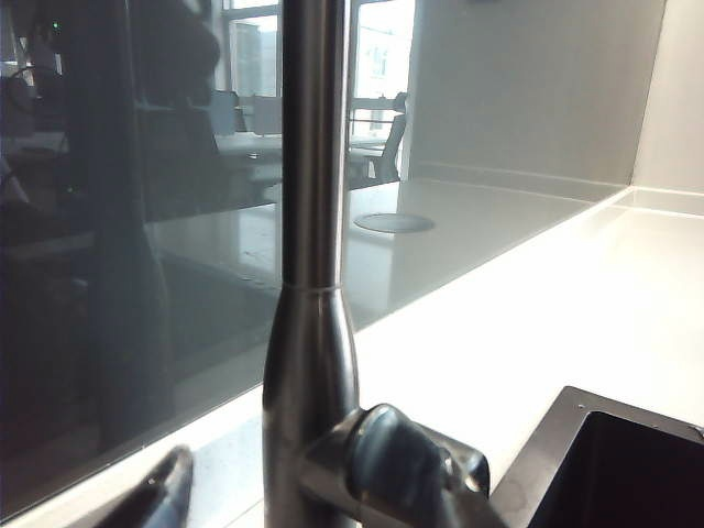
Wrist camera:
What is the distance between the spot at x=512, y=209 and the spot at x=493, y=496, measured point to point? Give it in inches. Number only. 15
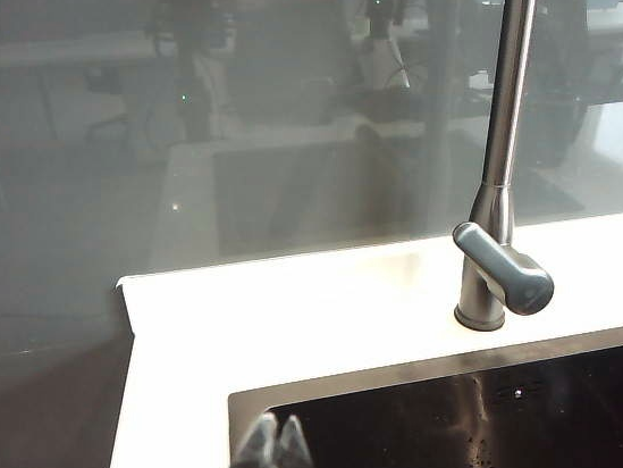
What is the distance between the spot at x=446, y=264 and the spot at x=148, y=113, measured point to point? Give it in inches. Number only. 12
